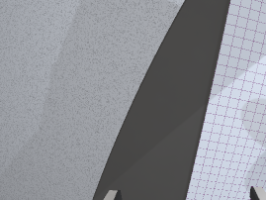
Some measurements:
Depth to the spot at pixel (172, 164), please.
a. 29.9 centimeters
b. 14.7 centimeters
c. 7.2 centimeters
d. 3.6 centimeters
a

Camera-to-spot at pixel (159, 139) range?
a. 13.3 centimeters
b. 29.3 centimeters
b

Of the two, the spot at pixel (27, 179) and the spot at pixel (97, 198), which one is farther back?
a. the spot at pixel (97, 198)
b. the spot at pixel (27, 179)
b

